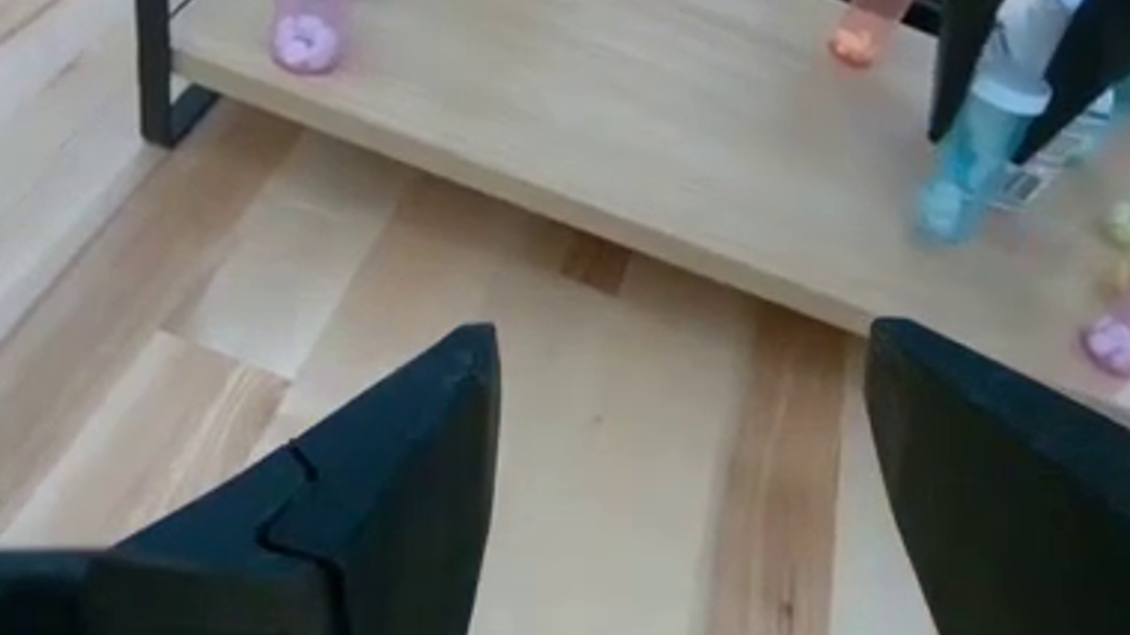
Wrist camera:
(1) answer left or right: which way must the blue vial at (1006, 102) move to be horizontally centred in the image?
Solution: left
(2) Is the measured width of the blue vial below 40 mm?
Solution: yes
